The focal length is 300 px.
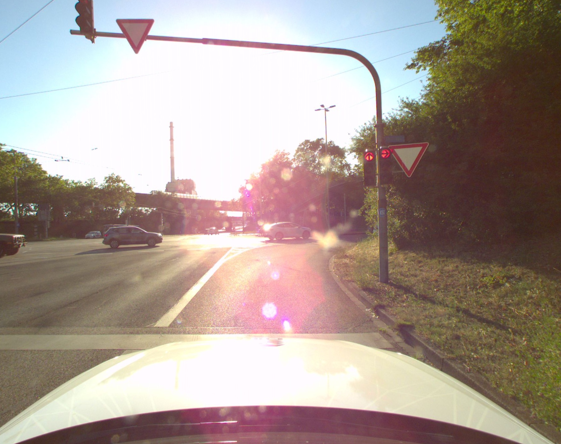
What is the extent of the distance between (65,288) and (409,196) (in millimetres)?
10039

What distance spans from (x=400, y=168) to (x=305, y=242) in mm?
17049

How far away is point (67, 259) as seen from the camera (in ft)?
46.0

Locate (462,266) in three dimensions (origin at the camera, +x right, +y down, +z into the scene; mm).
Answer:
(4045, 986, 7162)

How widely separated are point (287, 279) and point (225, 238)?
79.3 feet

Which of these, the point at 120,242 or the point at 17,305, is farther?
the point at 120,242

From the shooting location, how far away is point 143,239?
72.5 feet

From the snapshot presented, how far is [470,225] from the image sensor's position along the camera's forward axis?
8.37m

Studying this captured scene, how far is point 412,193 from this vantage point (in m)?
9.77

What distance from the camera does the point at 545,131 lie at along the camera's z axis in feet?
23.0

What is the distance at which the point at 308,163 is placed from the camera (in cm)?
7474

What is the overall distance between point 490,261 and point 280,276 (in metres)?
4.99

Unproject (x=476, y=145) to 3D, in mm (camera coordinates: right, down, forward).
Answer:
(4375, -1685, 7235)

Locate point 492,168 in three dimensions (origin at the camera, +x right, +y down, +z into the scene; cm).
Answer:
(533, -134, 819)

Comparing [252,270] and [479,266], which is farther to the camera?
[252,270]

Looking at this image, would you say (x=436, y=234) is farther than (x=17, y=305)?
Yes

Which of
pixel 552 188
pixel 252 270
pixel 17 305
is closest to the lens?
pixel 17 305

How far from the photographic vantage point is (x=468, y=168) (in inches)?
327

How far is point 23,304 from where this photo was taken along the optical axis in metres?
5.60

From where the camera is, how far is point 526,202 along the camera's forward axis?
695cm

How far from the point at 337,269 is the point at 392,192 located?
142 inches

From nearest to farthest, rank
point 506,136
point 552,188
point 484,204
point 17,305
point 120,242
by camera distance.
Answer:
point 17,305 → point 552,188 → point 506,136 → point 484,204 → point 120,242

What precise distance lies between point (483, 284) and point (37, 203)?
72.5m
